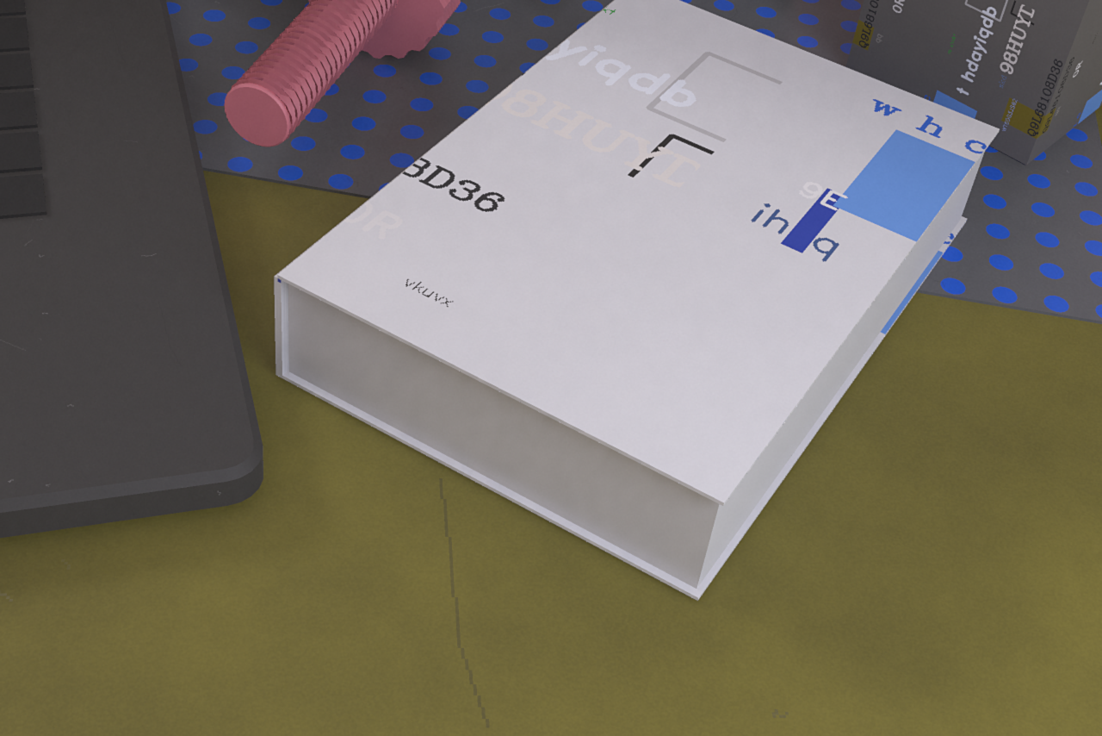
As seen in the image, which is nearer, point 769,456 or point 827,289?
point 769,456

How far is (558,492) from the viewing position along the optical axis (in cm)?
36.2

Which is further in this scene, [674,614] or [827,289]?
[827,289]

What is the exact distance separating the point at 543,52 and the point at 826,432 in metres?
0.175

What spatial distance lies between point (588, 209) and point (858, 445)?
0.089 meters

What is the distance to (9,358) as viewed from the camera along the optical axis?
0.369m

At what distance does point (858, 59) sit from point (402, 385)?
22.0 centimetres

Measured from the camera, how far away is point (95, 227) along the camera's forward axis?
405mm

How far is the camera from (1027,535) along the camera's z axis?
380 millimetres

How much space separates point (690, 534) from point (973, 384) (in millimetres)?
111

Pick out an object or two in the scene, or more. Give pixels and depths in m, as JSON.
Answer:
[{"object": "book", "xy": [635, 277], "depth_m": 0.381}]

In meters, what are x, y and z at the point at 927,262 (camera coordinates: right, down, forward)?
(0.105, -0.029, 0.445)

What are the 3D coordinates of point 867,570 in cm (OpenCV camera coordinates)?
(7.3, 4.6, 36.7)

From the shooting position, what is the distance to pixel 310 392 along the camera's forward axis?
0.387 meters

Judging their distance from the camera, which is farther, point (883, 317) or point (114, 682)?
point (883, 317)

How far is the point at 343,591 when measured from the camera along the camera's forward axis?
34.7cm

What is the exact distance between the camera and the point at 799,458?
0.391m

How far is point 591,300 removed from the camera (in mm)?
373
